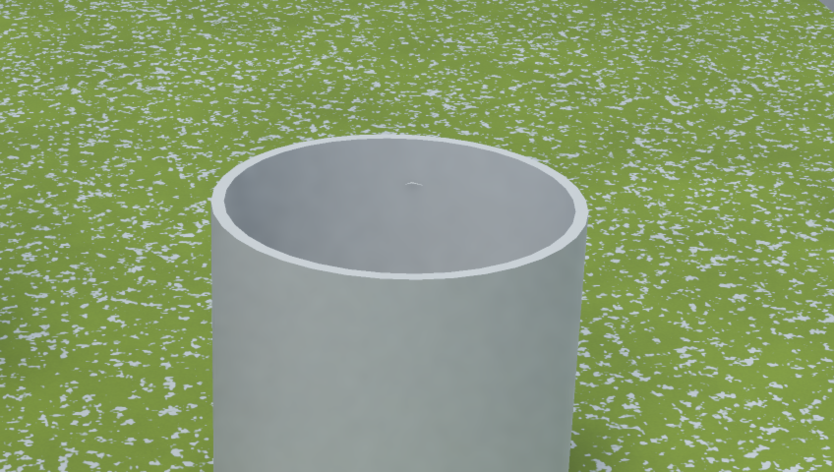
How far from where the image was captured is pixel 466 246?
0.491 meters

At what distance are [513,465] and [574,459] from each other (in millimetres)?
71

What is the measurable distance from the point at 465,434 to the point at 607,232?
9.14 inches

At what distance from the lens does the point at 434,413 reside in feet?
1.374

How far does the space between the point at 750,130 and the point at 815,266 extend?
13.0cm

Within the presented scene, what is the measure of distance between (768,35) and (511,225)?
413 mm

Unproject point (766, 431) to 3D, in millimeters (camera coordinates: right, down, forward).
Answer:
(97, 54, 521)

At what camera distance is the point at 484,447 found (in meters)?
0.427

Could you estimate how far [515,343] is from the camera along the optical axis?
0.421 m

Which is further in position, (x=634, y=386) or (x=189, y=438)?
(x=634, y=386)

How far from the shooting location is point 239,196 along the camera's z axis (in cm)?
45.9

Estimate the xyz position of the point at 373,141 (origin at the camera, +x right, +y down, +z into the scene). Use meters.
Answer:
(-0.011, -0.024, 0.483)

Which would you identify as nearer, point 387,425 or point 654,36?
point 387,425

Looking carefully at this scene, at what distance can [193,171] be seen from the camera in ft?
2.239

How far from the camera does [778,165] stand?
0.708 m

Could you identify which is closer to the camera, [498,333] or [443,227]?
[498,333]

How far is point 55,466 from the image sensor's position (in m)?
0.490
